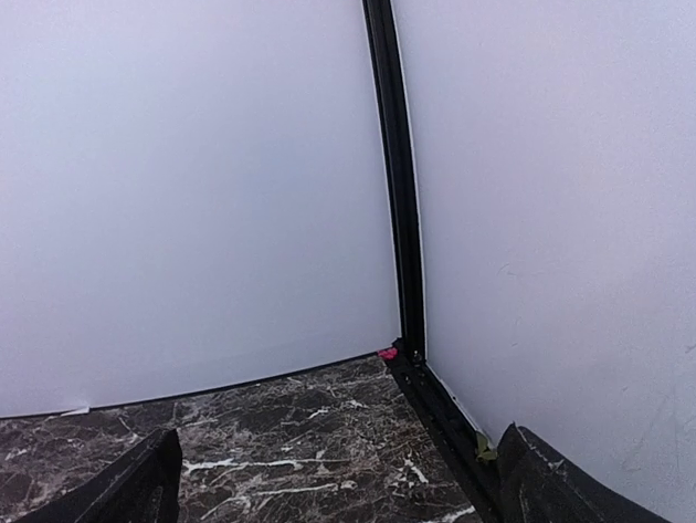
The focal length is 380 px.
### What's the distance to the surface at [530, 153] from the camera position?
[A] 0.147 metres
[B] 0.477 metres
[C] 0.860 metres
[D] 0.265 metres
[D]

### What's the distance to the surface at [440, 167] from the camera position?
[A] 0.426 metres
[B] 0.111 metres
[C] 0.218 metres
[A]

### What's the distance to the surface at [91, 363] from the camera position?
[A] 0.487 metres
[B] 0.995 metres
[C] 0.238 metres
[A]

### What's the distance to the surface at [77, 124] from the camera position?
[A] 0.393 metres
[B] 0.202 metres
[A]

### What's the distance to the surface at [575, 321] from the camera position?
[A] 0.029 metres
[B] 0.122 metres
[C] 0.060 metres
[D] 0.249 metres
[D]

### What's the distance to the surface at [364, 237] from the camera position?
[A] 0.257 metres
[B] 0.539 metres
[B]

